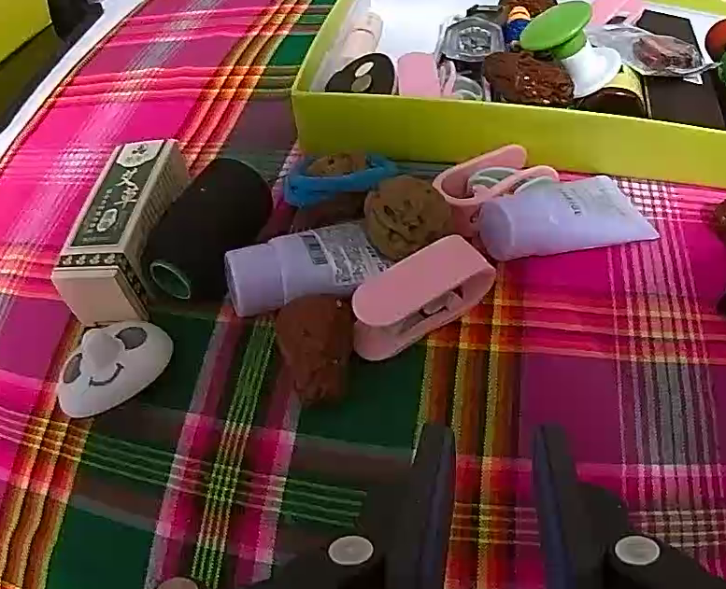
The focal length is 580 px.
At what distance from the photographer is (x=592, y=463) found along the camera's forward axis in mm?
156

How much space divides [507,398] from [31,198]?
25.5 cm

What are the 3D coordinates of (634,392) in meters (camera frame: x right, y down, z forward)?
(0.086, 0.032, 0.167)

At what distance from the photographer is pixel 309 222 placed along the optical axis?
21.3cm

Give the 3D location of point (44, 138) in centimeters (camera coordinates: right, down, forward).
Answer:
(-19.5, -8.9, 29.6)

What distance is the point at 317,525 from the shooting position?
6.17 inches

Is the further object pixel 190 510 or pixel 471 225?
pixel 471 225

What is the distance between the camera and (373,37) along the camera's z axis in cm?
28.1

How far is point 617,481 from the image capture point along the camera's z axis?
151 millimetres

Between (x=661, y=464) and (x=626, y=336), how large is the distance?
0.047 metres

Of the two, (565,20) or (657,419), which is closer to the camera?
(657,419)

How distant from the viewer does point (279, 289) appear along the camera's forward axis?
18.5 cm

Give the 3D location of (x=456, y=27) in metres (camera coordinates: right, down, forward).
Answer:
(0.038, -0.123, 0.241)

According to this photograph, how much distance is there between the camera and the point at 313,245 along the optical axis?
192 millimetres

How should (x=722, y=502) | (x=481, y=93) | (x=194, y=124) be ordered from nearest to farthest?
(x=722, y=502) → (x=481, y=93) → (x=194, y=124)

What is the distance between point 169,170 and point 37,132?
0.512 feet

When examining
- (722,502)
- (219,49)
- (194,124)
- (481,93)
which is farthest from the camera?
(219,49)

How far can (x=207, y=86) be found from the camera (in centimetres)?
29.9

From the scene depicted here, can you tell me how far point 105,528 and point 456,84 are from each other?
0.226 m

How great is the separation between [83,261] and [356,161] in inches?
4.23

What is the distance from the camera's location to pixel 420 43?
0.299 metres

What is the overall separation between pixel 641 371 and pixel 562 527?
0.108 metres

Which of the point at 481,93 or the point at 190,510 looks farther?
the point at 481,93
